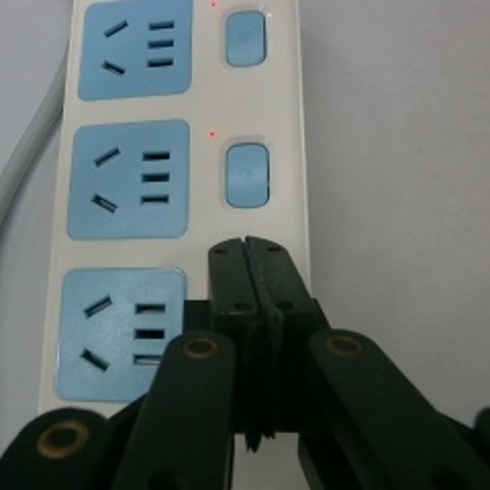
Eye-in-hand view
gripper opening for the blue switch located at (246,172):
1.2 cm
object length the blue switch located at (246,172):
1.8 cm
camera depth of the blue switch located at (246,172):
12.1 cm
